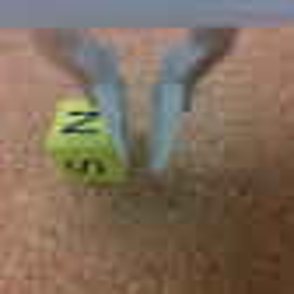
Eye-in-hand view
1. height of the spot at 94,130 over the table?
Its height is 34 mm.
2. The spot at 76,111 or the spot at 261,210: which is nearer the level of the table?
It's the spot at 261,210.
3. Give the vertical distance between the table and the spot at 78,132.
It's 34 mm up.
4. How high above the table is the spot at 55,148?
It's 32 mm up.
